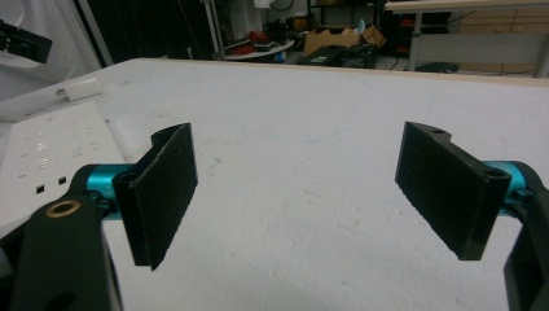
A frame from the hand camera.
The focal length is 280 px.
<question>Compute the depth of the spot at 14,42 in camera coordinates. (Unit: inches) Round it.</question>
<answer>14 in</answer>
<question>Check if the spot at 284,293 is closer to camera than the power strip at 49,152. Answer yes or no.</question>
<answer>Yes</answer>
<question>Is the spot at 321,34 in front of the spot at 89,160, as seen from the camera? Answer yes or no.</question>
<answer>No</answer>
